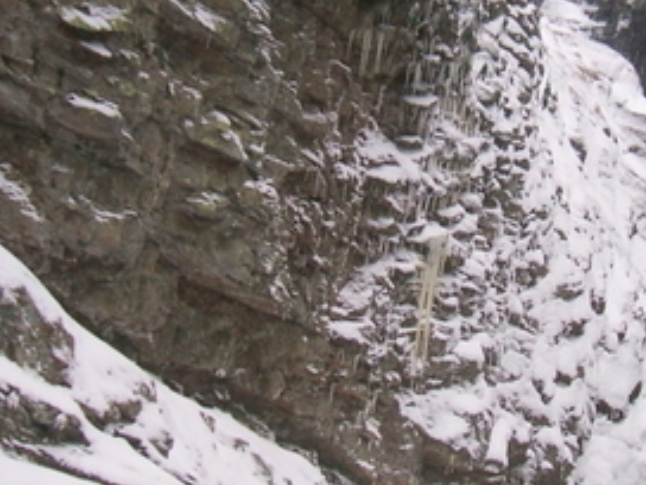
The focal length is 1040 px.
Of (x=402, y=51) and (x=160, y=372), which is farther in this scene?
(x=402, y=51)

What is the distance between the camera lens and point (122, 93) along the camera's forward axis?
1166 centimetres

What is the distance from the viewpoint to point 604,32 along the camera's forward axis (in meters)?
25.8

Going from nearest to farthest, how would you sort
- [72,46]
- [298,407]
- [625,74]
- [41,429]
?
[41,429] → [72,46] → [298,407] → [625,74]

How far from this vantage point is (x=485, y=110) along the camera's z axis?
1626cm

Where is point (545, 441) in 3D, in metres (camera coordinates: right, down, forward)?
(3.32, 2.96, 15.29)

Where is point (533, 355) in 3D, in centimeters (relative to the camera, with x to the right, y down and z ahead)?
(325, 175, 1588)

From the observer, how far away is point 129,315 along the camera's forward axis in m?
12.1

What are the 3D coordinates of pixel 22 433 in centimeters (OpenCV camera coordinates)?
(-247, 158, 879)

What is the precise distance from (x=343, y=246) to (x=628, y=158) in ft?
30.5

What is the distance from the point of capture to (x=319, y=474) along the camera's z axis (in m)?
13.4

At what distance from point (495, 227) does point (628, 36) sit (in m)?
12.0

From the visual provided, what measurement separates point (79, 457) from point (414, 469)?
20.0ft

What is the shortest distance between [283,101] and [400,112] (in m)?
2.29

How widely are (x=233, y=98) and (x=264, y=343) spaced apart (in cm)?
309

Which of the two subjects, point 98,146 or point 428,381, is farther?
point 428,381

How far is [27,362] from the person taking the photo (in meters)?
9.52

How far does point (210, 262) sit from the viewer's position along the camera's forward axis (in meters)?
12.7

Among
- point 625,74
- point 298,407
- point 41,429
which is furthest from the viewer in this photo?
point 625,74

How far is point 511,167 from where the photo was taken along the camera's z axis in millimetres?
16378

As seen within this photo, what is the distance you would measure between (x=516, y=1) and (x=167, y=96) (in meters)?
7.94

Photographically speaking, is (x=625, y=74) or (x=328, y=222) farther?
(x=625, y=74)

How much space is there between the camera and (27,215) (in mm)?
11072
